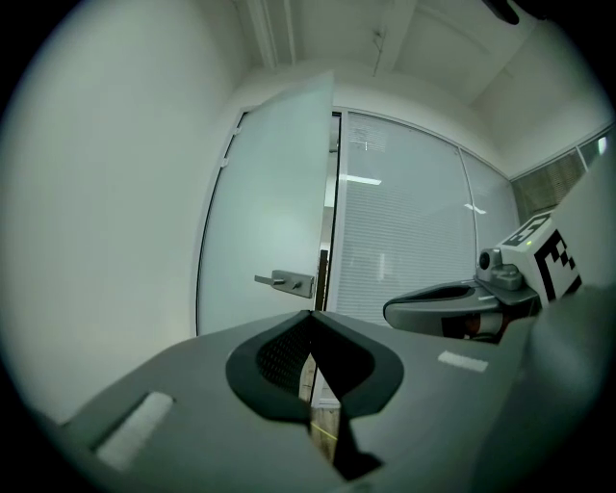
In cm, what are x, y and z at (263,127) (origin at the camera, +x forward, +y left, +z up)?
(79.3, 30.5, 78.9)

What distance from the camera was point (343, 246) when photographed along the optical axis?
2.616 feet

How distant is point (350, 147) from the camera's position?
0.861 metres

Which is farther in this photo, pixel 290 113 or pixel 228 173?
pixel 228 173

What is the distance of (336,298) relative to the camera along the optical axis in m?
0.763

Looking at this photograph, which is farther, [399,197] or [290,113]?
[399,197]

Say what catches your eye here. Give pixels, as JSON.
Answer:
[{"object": "door", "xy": [269, 212]}]

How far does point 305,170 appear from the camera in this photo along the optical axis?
53.9 cm

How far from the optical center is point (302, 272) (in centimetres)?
48.8

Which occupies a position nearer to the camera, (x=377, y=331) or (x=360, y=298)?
(x=377, y=331)

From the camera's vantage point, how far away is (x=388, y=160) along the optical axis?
84.7cm

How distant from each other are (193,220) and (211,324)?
688 millimetres

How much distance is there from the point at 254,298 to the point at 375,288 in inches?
27.35

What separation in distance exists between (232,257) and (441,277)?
4.397 feet

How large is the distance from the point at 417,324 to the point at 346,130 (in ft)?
3.937

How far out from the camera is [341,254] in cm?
78.7

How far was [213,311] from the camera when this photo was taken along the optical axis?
770mm

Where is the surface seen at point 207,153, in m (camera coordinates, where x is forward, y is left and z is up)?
(0.850, 0.758, 0.687)
